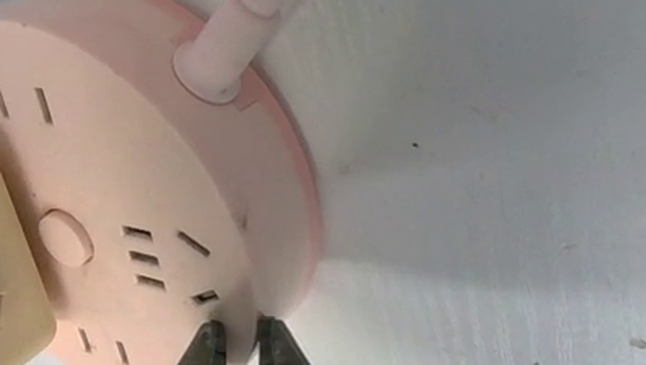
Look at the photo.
The estimated distance from the surface at (x=301, y=41) to the surface at (x=508, y=65) is 38 millimeters.
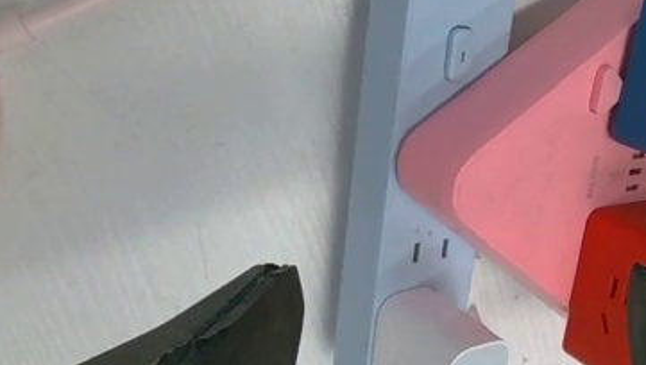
The estimated distance from the surface at (x=76, y=297) to the surface at (x=392, y=24) is 149 millimeters.
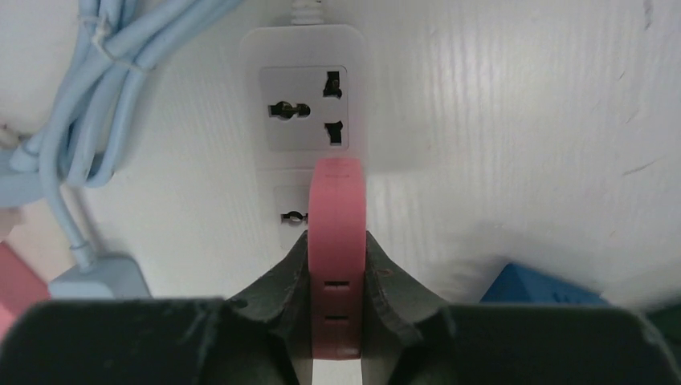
The estimated distance from the surface at (x=108, y=88) to the surface at (x=46, y=248) is 149 millimeters.
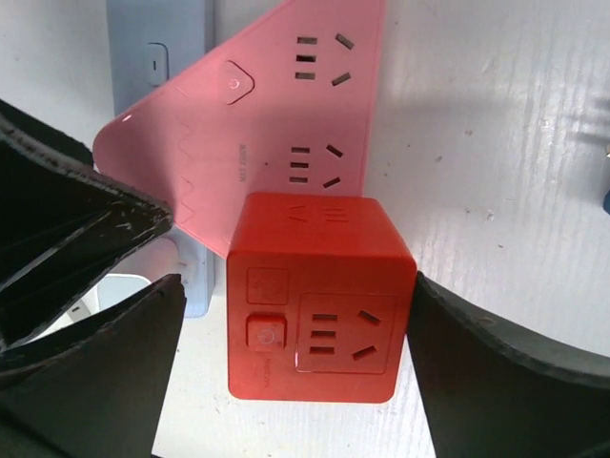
The estimated distance from the surface at (x=245, y=193) to the surface at (x=463, y=60) is 108 millimeters.
